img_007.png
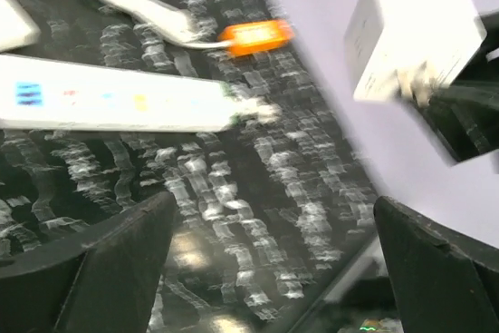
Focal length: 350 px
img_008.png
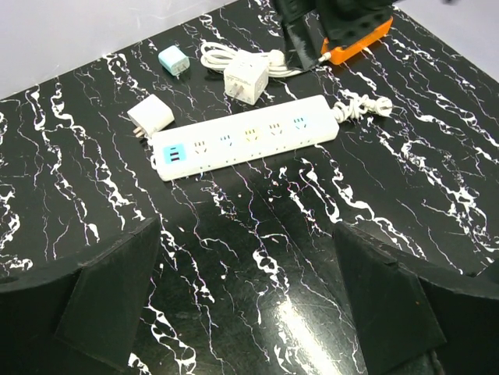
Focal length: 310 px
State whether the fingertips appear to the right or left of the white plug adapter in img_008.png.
right

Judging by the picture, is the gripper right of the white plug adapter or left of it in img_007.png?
left

